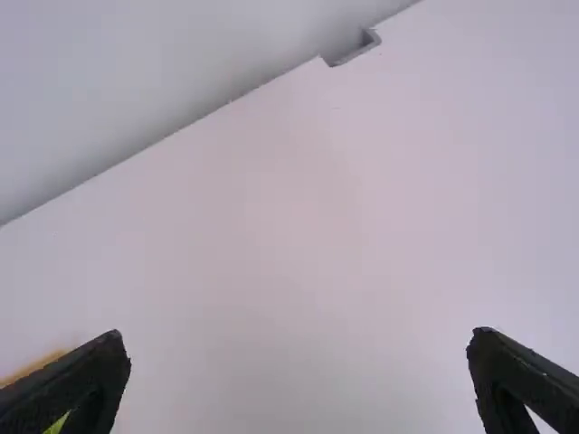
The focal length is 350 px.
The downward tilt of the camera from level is 59 degrees.
